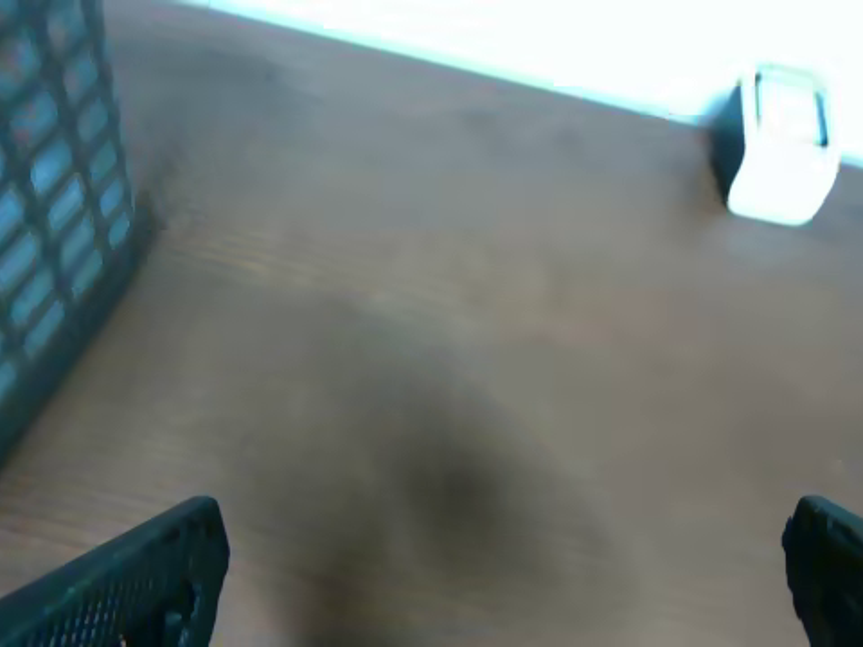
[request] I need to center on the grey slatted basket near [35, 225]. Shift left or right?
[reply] Left.
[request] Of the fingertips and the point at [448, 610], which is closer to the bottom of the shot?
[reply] The point at [448, 610].
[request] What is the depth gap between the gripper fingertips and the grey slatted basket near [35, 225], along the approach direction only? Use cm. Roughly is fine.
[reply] 17 centimeters.
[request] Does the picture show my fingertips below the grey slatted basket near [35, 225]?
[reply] Yes.
